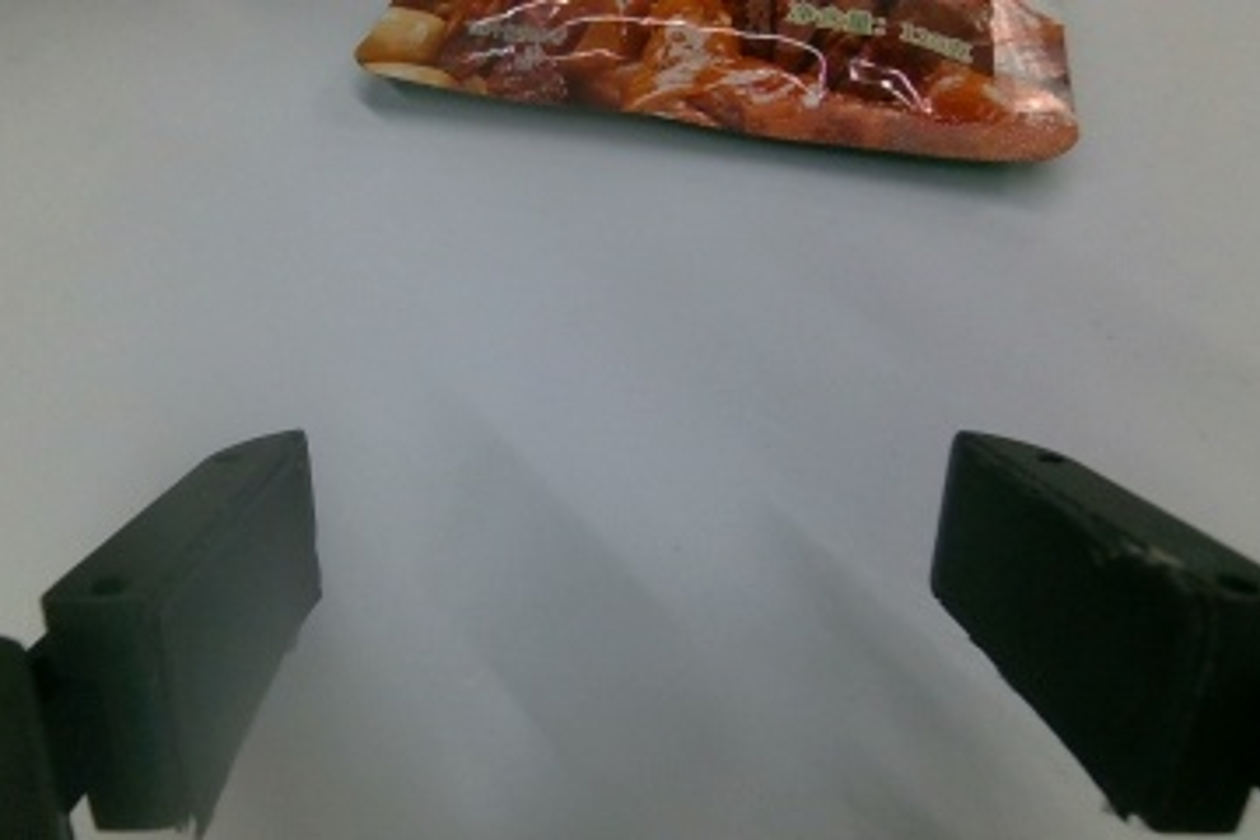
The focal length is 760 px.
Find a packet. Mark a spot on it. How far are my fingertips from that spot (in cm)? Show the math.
Where the fingertips would meet: pixel (618, 478), depth ~ 11.2 cm
Packet: pixel (918, 78), depth ~ 16.1 cm
Forward = object depth - fingertip depth = 16.1 - 11.2 = 4.9 cm
Right of the fingertips ~ 6.8 cm
Down from the fingertips ~ -8.1 cm
Distance = sqrt(forward**2 + right**2 + down**2) = sqrt(4.9**2 + 6.8**2 + (-8.1)**2) = 11.7 cm
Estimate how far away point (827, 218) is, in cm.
15.5
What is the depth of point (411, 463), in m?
0.137
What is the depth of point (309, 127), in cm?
18.2
